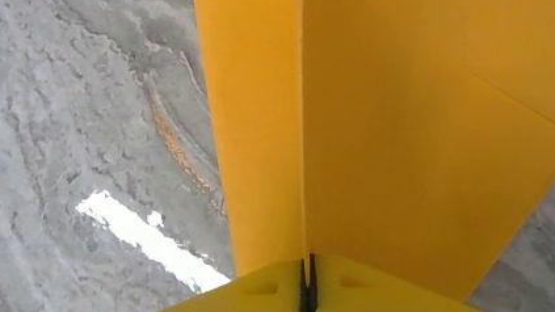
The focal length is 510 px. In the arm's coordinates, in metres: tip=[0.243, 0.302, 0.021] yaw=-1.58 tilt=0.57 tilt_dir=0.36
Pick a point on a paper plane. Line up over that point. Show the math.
Paper plane: at (433, 11)
Where the gripper would land: (316, 274)
Gap right in the image ~ 0.024 m
Gap up in the image ~ 0.050 m
Image right, in the arm's axes = (cos(yaw), sin(yaw)) = (cos(-1.58), sin(-1.58)) = (-0.009, -1.000)
Image up, in the arm's axes = (-sin(yaw), cos(yaw)) = (1.000, -0.009)
Move = gap right * image right + gap up * image up = 0.024 * (-0.009, -1.000) + 0.050 * (1.000, -0.009) = (0.050, -0.024) m
Target = tip + move = (0.243, 0.302) + (0.050, -0.024) = (0.293, 0.278) m
Length of the move = sqrt(0.050**2 + (-0.024)**2) = 0.055 m
Lined up to begin with (within 0.02 m)? 0.055 >= 0.02, so no
